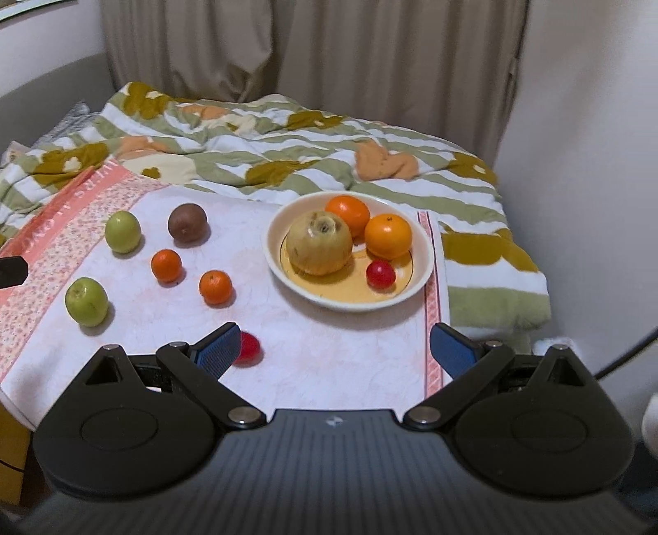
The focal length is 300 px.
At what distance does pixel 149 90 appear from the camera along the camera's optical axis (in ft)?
3.29

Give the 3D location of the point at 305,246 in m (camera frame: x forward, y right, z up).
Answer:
(0.313, -0.028, 0.007)

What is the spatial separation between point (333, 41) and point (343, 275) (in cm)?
128.3

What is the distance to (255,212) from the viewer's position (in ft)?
1.41

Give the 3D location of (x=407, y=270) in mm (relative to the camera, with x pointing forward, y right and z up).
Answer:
(365, 90, -20)

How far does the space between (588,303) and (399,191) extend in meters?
0.61

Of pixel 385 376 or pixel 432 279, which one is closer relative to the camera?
pixel 385 376

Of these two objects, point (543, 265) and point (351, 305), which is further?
point (543, 265)

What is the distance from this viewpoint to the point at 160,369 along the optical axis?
78mm

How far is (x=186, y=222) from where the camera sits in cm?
35.1

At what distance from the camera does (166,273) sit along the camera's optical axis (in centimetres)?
30.6

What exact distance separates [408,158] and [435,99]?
578 mm

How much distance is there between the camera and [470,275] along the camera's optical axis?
1.731 ft

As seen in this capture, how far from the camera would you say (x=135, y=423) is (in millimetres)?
45

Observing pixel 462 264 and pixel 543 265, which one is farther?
pixel 543 265

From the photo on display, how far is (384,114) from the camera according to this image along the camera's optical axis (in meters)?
1.35

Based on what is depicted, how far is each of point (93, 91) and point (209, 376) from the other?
1880mm

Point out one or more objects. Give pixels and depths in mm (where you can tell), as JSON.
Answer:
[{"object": "cream bowl", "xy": [423, 263], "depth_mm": 350}, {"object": "small red fruit", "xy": [247, 349]}, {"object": "pink-and-white cloth", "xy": [329, 350], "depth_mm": 285}]
